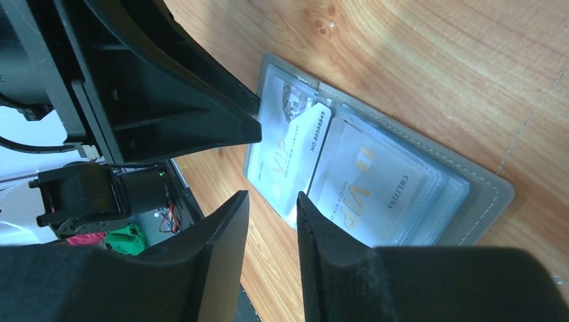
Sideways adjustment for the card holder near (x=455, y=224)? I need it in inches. 3.0 to the right
